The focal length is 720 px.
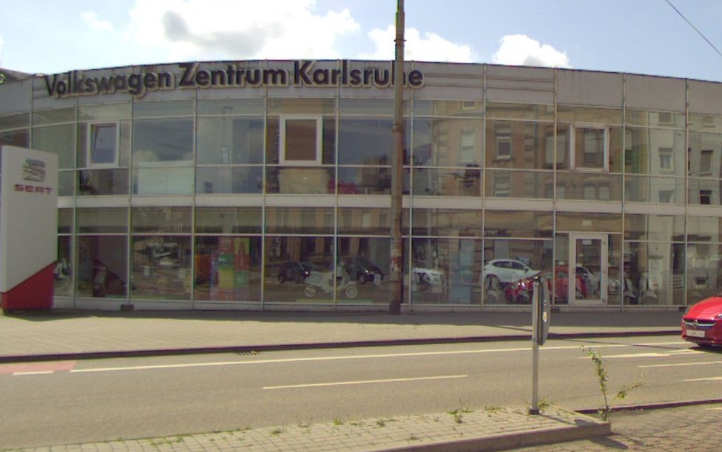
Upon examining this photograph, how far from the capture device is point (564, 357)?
37.6 feet

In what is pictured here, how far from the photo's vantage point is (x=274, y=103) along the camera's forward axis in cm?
2326

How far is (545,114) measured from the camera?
22619mm

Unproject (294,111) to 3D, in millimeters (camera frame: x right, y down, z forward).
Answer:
(-1905, -3223, 21763)

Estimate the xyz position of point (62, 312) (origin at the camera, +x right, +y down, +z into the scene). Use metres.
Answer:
(-7.96, 2.27, 20.41)

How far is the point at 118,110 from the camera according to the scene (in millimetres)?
25102

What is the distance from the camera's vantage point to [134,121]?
1065 inches

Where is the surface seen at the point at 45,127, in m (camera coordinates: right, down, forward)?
(-10.46, -3.14, 25.75)

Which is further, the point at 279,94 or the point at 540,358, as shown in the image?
the point at 279,94

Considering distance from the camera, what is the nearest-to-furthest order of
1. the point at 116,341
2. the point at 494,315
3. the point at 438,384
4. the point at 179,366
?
1. the point at 438,384
2. the point at 179,366
3. the point at 116,341
4. the point at 494,315

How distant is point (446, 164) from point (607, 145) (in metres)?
6.61

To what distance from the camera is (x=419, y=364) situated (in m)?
10.9

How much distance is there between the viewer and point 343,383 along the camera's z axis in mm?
9113

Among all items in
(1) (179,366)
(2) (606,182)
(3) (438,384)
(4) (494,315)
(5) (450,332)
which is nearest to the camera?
(3) (438,384)

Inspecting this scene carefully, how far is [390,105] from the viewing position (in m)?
20.3

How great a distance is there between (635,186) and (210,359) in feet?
48.9

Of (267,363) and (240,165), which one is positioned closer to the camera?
(267,363)

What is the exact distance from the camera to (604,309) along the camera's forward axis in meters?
19.8

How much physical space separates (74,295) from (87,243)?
8785 millimetres

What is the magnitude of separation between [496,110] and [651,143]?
543cm

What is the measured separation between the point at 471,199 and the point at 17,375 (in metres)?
13.6

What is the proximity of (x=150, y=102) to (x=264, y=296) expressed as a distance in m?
7.28

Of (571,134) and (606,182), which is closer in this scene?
(606,182)
